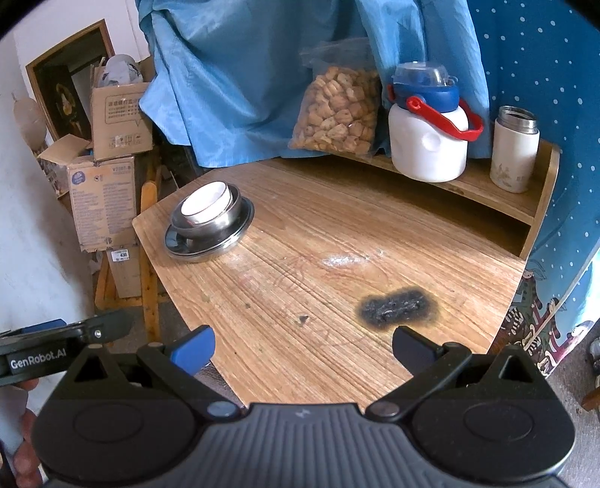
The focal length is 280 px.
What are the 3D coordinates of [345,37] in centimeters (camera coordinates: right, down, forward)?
(7.5, -40.7, 38.2)

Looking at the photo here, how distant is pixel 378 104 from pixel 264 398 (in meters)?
0.450

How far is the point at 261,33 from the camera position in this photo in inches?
15.36

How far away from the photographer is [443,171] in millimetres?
318

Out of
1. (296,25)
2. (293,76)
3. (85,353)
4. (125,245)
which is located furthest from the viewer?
(125,245)

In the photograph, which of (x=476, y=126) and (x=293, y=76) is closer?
(x=476, y=126)

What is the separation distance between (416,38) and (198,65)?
0.490m

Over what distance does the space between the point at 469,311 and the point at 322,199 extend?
1.020 ft

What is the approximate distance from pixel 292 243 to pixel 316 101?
0.799 ft

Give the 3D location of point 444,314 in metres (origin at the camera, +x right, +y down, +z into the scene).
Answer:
(0.154, 0.059, 0.274)

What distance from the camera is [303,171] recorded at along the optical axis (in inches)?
22.53

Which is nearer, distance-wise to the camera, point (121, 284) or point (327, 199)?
point (327, 199)

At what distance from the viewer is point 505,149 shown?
267 millimetres

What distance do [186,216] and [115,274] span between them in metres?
0.605

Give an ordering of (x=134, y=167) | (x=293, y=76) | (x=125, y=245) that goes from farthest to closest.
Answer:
(x=125, y=245), (x=134, y=167), (x=293, y=76)

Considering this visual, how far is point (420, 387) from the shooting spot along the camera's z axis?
0.204ft

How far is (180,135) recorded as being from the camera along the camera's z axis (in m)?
0.578

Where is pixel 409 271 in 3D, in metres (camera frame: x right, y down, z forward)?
(0.132, 0.014, 0.329)

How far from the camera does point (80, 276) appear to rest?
151.0 centimetres

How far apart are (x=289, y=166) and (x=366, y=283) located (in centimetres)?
38.2

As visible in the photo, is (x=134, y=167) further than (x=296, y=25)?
Yes

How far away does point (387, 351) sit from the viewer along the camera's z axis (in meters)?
0.261

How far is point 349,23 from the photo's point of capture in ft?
1.158
